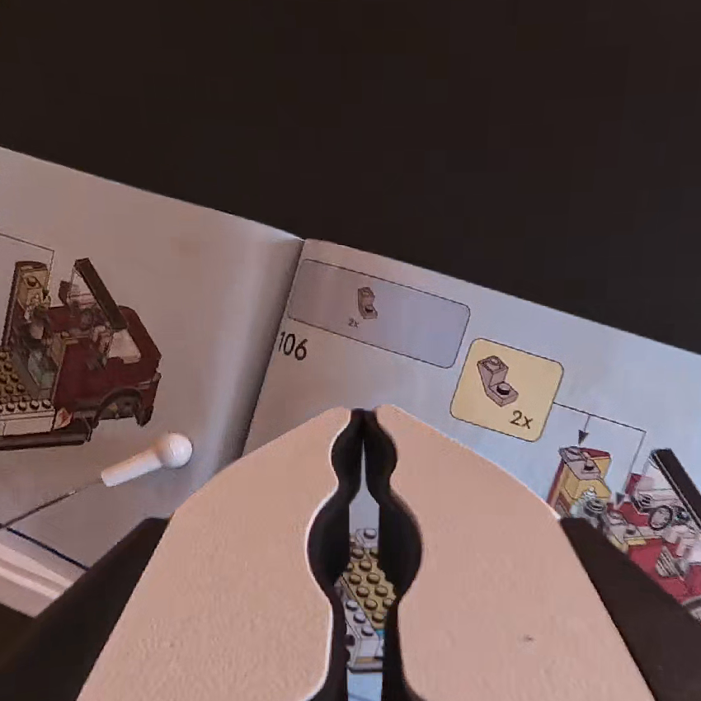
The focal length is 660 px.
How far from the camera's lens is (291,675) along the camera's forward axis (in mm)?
67

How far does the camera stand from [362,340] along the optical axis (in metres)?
0.183

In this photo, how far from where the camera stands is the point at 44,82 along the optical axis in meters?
0.231

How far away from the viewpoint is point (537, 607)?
0.076 m

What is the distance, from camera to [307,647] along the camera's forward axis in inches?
2.80

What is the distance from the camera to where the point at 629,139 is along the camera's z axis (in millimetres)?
181
